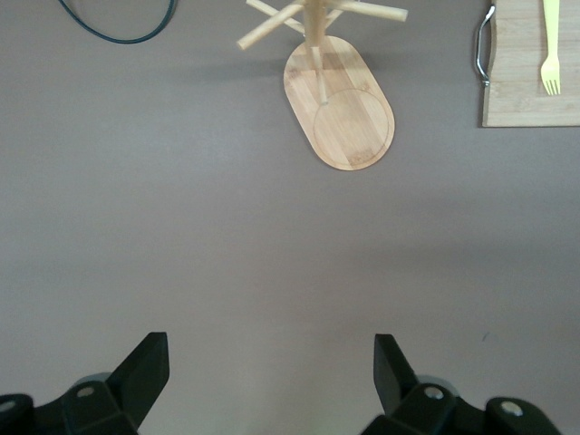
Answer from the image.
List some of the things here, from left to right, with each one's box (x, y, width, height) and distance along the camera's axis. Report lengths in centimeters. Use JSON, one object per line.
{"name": "wooden mug rack", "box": [237, 0, 171, 170], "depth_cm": 55.9}
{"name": "wooden cutting board", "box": [482, 0, 98, 127], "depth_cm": 53.5}
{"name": "yellow fork", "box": [541, 0, 19, 95], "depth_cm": 52.4}

